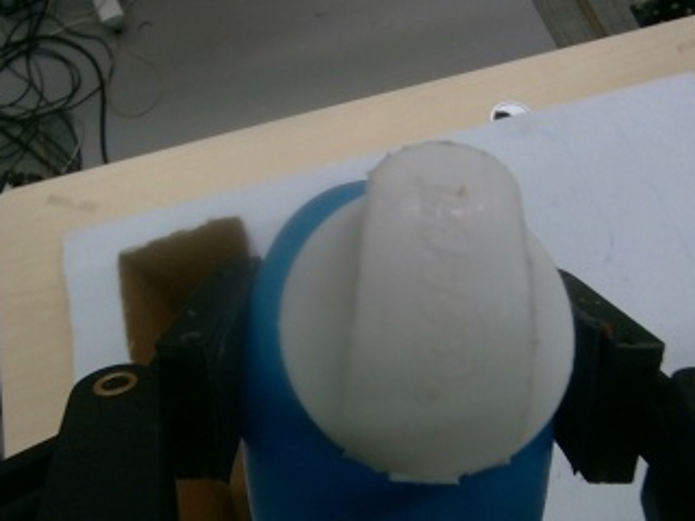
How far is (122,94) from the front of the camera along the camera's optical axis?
4.595 ft

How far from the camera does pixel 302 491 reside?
7.4 centimetres

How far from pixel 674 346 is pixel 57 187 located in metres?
0.720

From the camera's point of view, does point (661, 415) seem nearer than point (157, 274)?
Yes

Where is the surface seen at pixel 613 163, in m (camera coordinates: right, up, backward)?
(0.311, 0.113, -0.554)

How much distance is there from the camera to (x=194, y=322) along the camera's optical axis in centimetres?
7.5

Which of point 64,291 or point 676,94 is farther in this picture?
point 676,94

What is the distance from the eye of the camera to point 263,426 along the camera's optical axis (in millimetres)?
77

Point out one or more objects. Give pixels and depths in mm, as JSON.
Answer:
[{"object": "white cap", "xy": [426, 315], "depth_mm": 59}]

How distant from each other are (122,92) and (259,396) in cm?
157.3

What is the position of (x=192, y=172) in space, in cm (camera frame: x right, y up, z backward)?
(-19.0, 10.8, -57.3)

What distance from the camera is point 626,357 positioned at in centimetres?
7.2

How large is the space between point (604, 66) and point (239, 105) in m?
1.022

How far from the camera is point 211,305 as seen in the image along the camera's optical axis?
8.1cm

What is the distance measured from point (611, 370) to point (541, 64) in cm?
65.0

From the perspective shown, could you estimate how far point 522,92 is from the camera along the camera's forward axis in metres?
0.606

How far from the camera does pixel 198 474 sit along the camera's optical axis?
7.5cm

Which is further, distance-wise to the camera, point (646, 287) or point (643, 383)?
point (646, 287)
